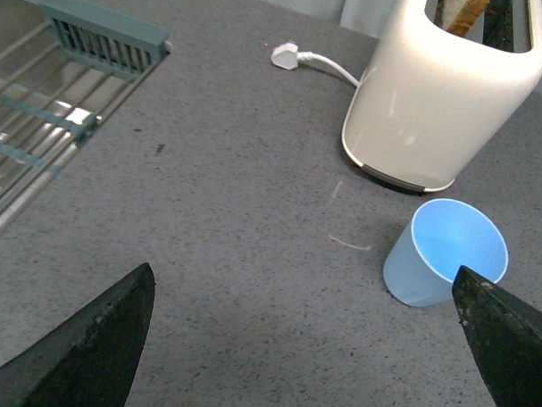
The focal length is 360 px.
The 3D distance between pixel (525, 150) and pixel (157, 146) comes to 46.9 cm.
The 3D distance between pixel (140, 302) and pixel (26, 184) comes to 35.1 cm.
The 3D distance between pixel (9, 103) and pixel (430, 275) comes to 51.9 cm.
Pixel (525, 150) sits 47.4 cm from the camera.
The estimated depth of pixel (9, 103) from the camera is 44.8 cm.
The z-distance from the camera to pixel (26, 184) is 36.1 cm.
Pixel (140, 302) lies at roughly 8.9 cm from the camera.
